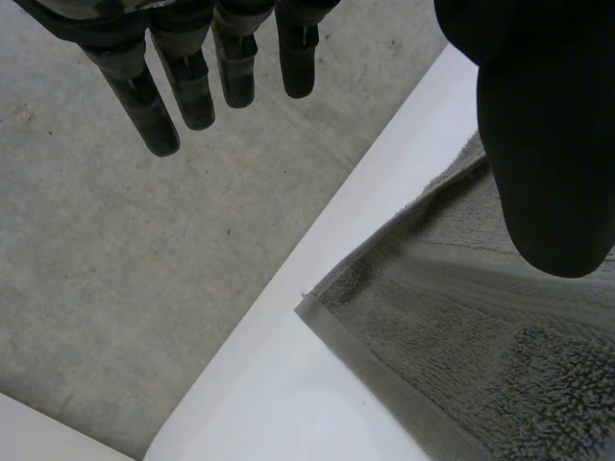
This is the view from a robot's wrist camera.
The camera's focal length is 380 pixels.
Is distance camera to the surface at (x=431, y=381) smaller than 10 cm? True or false? false
Need the camera-distance difference: the surface at (x=138, y=216) minus the surface at (x=221, y=388). (Unit: centimeters) about 9.2 cm
If I drew a straight line from the surface at (x=457, y=78) to the surface at (x=406, y=36), how long would it be in centimeters? about 21.0 cm
